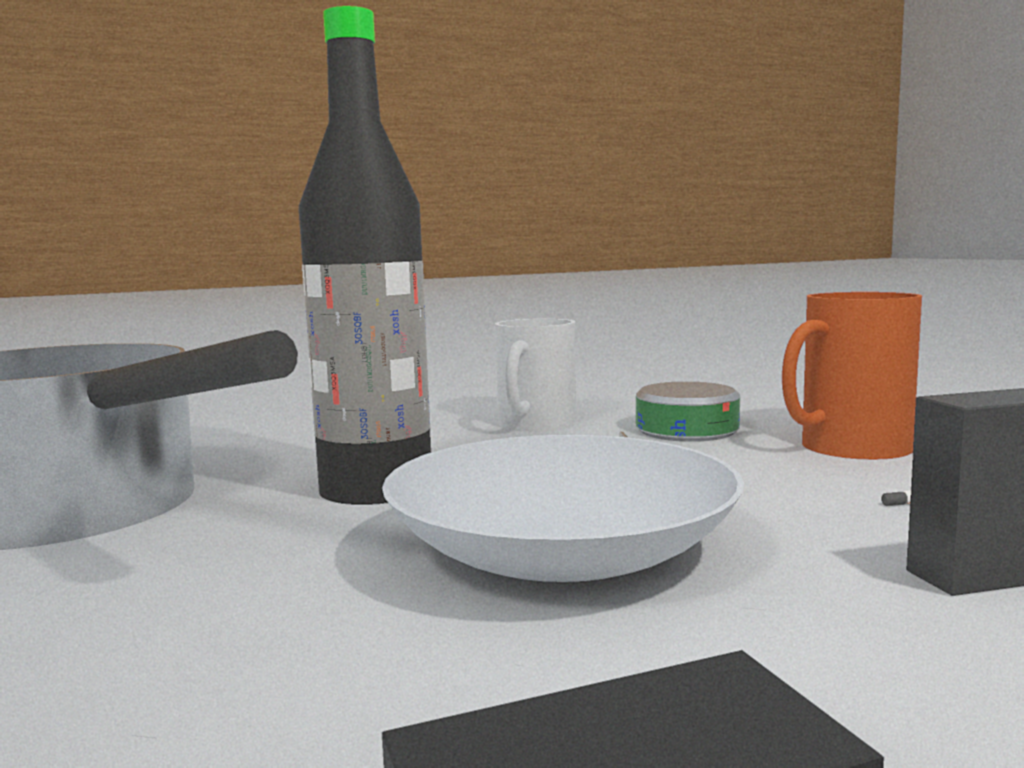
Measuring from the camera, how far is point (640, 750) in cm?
21.7

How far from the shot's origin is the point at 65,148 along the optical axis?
3.055 meters

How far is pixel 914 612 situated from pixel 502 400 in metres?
0.414

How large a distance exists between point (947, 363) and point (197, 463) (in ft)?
2.779

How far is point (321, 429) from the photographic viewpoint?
1.722 feet

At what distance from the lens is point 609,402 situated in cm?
81.9

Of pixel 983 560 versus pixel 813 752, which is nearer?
pixel 813 752

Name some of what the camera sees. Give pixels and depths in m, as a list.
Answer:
- bottle [362,283]: 0.497 m
- can [688,411]: 0.648 m

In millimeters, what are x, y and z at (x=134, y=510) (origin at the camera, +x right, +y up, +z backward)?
(-226, -76, -495)

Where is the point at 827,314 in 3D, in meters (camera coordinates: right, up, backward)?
(0.225, 0.050, -0.590)

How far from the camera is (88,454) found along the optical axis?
47.1cm

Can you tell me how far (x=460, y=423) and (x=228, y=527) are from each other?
28.9 centimetres

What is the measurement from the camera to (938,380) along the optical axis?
2.903 feet

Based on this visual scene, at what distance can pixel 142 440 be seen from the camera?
0.496 meters

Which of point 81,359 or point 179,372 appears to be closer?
point 179,372

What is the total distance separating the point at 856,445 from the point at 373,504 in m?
0.341

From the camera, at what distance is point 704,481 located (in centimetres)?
45.3
